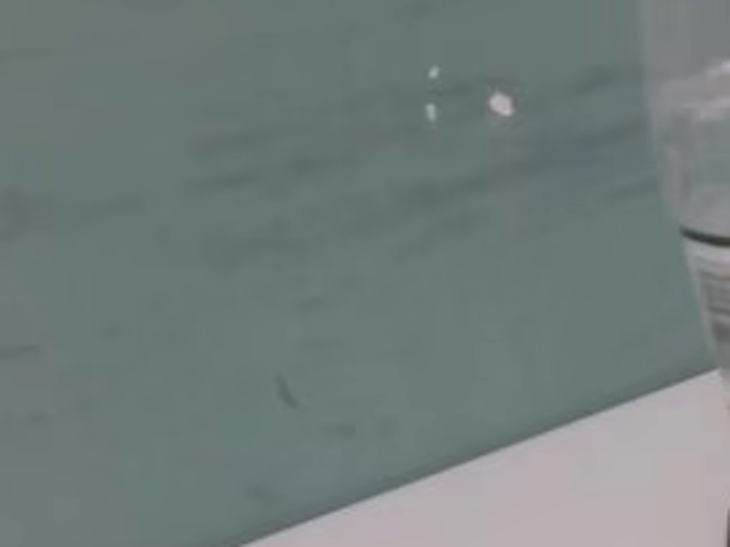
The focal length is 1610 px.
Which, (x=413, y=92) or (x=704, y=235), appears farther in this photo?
(x=413, y=92)

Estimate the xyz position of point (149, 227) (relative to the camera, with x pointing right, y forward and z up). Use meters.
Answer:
(-0.074, 0.556, 0.016)

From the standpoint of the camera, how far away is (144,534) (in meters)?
0.570

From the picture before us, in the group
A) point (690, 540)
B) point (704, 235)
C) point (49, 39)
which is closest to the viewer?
point (704, 235)

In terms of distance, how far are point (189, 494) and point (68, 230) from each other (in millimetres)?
103

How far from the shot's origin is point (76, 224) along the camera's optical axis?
21.62 inches

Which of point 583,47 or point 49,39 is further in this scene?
point 583,47

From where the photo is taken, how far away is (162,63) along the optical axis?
0.550m

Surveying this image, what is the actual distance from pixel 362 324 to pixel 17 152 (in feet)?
0.440

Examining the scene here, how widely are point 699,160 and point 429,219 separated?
28.7 centimetres

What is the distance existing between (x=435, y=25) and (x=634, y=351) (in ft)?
0.480

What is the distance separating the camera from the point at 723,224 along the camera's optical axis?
0.975ft

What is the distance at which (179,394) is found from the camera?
567mm

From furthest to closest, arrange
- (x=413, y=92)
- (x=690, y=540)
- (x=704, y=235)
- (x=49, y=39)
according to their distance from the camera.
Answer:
(x=413, y=92) → (x=49, y=39) → (x=690, y=540) → (x=704, y=235)

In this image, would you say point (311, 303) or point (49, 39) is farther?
point (311, 303)

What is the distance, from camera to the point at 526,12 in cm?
58.1

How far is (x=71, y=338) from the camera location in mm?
554

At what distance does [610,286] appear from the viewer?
606 mm

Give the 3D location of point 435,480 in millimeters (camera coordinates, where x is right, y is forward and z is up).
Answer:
(26, 589, -76)

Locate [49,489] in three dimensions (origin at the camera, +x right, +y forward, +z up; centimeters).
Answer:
(-10.8, 55.9, -7.4)

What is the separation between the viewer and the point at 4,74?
53.6cm

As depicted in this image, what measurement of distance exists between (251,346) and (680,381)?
0.169m

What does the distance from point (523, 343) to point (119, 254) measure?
6.03 inches
